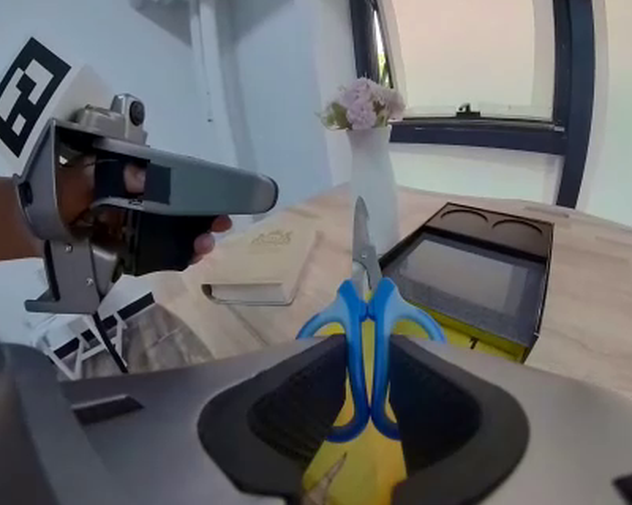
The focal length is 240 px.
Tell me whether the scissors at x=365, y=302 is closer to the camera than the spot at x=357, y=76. Yes
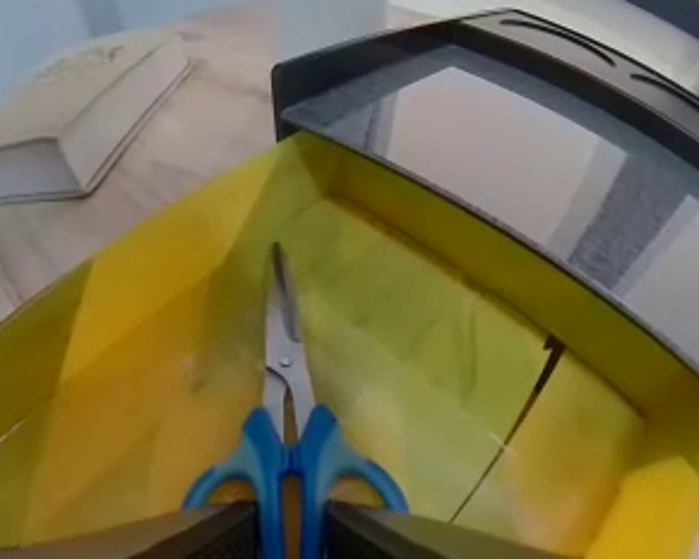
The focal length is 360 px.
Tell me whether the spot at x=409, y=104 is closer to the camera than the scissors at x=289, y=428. No
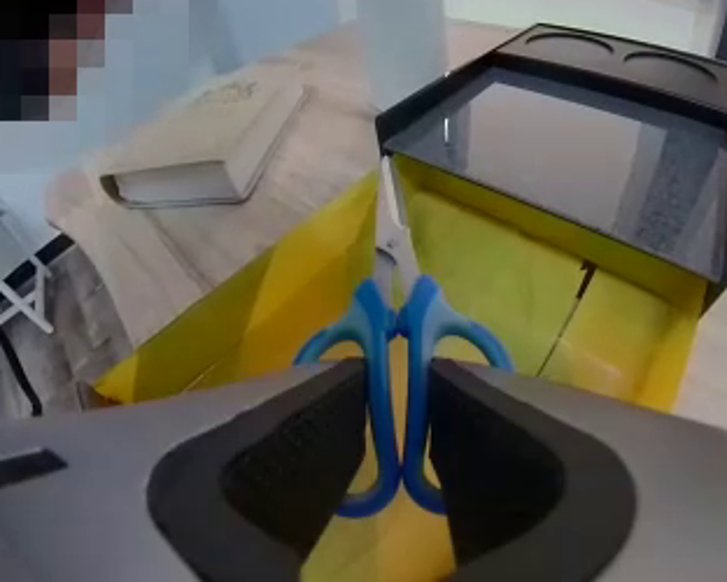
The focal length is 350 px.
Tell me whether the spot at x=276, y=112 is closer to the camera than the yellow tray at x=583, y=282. No
